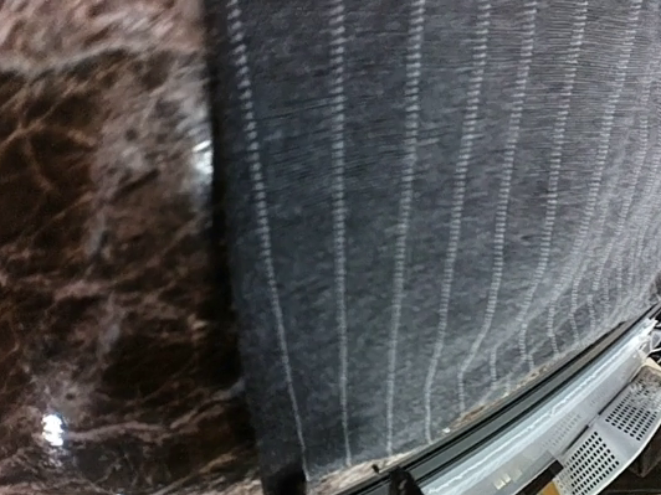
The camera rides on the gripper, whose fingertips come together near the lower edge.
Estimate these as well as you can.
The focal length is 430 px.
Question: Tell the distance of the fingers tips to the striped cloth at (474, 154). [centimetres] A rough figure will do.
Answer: 8 cm

